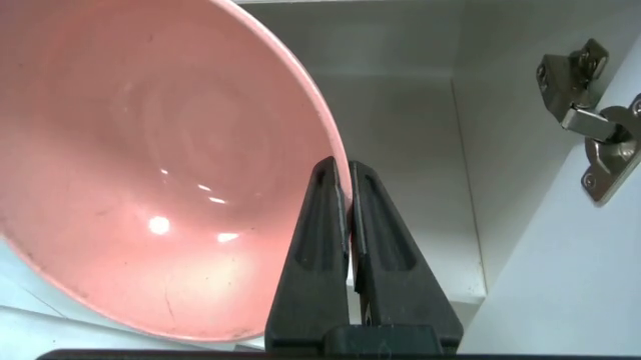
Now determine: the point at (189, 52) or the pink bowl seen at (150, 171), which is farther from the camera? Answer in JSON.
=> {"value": "pink bowl seen at (150, 171)"}
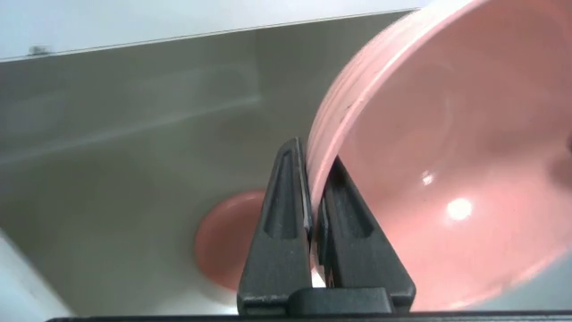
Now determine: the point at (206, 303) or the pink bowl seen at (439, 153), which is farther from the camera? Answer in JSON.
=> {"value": "point at (206, 303)"}
